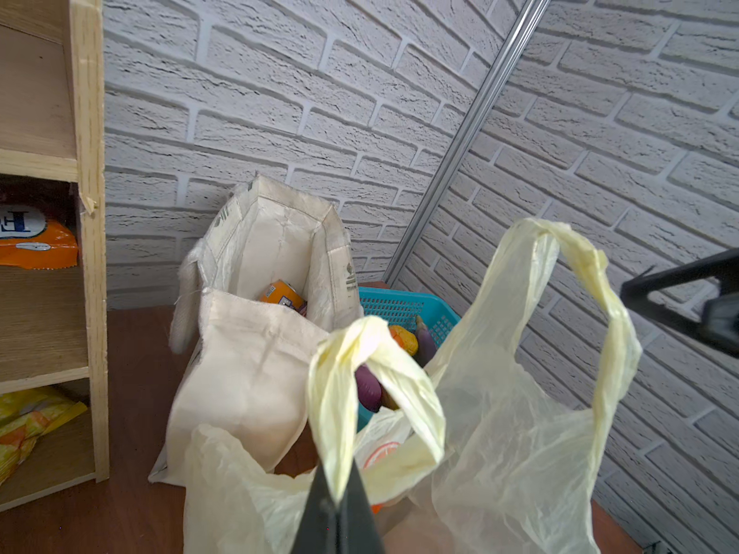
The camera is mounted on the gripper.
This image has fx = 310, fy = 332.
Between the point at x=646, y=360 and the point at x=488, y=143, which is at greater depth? the point at x=488, y=143
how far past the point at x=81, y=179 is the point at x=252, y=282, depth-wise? ~14.8in
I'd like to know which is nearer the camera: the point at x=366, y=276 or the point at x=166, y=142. the point at x=166, y=142
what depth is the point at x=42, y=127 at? ~6.0in
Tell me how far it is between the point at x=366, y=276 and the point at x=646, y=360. ~23.8in
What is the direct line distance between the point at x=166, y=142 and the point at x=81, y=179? ~12.4in
